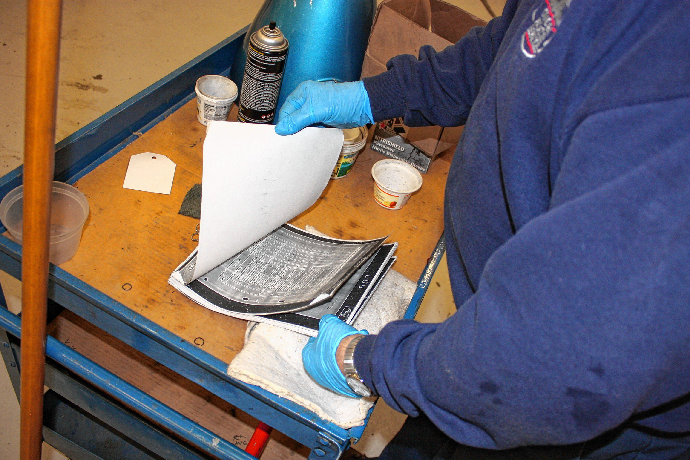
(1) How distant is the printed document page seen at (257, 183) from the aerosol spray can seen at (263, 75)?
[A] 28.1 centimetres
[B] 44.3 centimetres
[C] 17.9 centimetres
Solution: C
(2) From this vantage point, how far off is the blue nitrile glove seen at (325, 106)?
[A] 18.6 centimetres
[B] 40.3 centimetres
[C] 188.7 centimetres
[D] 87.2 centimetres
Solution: D
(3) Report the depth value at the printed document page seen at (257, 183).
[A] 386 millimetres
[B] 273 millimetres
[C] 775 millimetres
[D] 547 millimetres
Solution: C
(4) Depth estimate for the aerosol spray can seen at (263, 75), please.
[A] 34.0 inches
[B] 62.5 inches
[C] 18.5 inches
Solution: A
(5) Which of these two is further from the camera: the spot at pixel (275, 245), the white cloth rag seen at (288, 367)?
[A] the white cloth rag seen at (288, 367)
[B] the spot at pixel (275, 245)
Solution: B
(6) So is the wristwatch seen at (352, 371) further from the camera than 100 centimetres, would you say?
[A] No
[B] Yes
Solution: A
